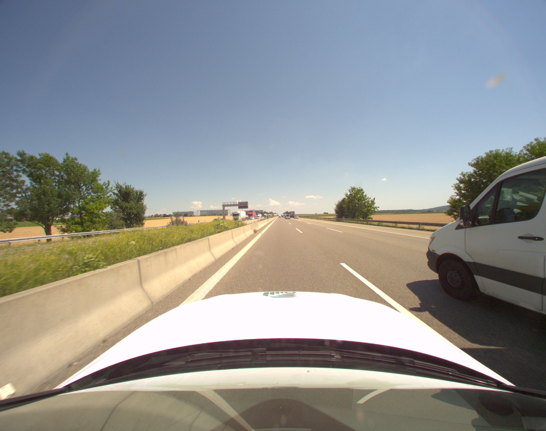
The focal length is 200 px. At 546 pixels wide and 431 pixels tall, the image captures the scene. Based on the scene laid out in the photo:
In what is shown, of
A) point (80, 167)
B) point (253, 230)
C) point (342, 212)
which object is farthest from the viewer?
point (342, 212)

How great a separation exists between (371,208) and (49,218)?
49.3 metres

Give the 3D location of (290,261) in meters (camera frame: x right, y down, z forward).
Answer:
(0.45, 1.53, 6.64)

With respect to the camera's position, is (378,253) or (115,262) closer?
(115,262)

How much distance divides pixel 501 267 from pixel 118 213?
132ft

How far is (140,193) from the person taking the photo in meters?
36.0

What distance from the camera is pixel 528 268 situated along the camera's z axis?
2.60 meters

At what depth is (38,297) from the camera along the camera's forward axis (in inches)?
80.9

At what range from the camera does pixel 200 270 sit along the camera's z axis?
223 inches

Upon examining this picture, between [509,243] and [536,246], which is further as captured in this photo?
[509,243]

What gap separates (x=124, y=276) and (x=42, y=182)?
93.2 feet

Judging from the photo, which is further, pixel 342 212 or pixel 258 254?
pixel 342 212

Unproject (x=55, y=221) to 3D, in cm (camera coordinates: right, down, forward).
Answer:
(-2533, 81, 2343)

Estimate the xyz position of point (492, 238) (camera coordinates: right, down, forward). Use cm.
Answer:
(325, 36, 308)

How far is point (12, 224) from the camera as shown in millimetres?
19367

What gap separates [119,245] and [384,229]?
2158 cm

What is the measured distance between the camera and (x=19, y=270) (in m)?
2.21

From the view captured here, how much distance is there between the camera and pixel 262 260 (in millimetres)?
6954

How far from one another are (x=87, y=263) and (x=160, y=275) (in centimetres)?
115

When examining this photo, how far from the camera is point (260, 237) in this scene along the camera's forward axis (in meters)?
14.2

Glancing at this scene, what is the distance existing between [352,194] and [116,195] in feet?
148

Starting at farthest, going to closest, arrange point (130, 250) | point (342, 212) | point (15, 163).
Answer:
point (342, 212) → point (15, 163) → point (130, 250)

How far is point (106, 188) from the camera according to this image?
29.8m
